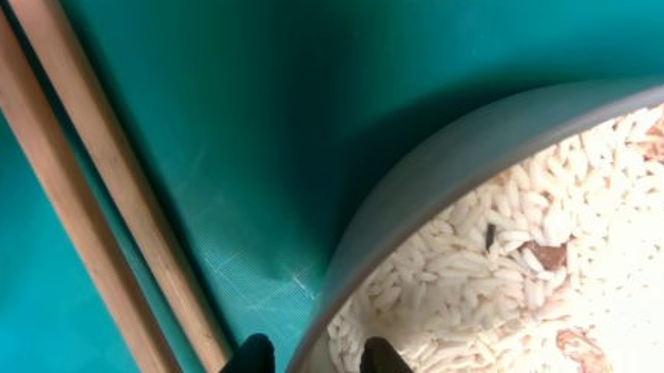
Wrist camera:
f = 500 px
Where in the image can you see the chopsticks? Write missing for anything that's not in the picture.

(60, 138)

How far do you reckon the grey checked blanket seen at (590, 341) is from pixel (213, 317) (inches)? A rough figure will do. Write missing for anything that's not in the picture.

missing

